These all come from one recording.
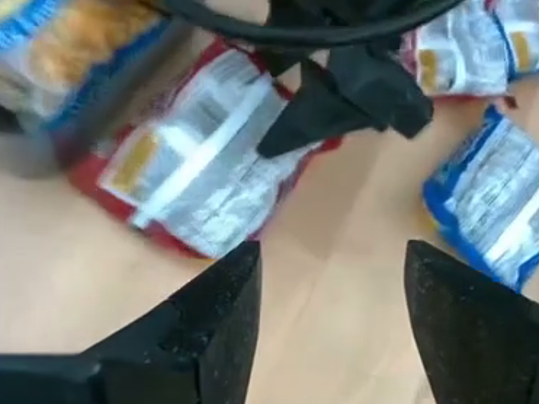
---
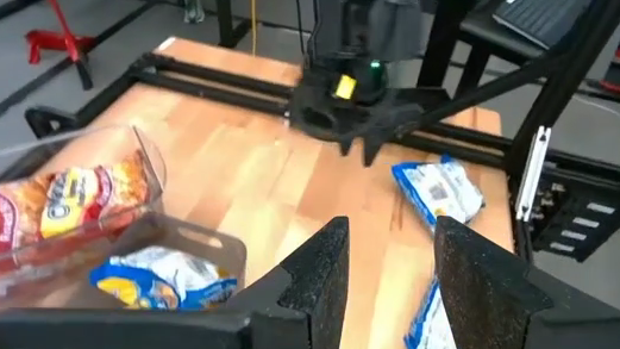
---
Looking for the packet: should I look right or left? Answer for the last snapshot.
left
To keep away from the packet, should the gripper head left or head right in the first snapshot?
left
